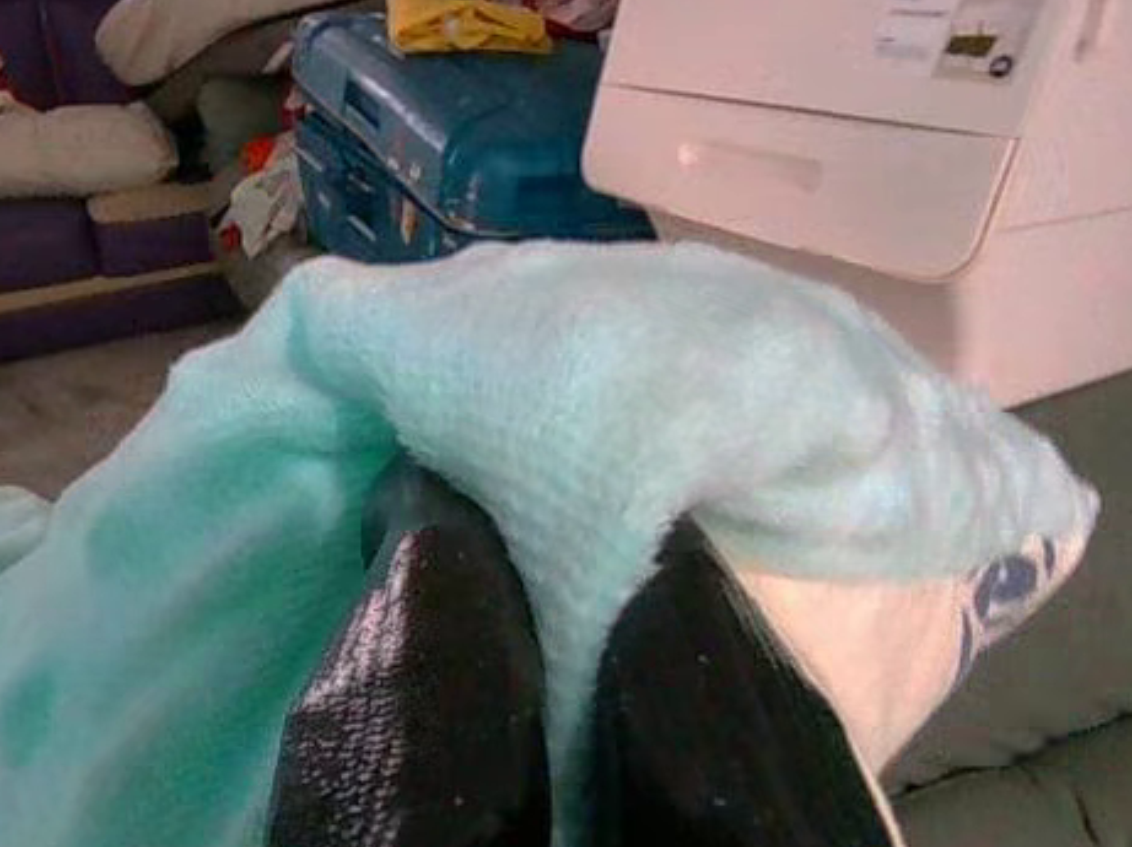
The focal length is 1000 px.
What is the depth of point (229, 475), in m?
0.112
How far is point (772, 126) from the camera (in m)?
0.705
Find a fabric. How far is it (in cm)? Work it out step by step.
Location: (426, 18)
Endpoints: (389, 18), (541, 18)
Apparent size = 541 - 389 = 152 px
Real size ~ 17.2 cm
Distance from the camera = focal length * real size / apparent size = 1000 * 17.2 / 152 = 113.2 cm
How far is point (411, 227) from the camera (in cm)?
102.7
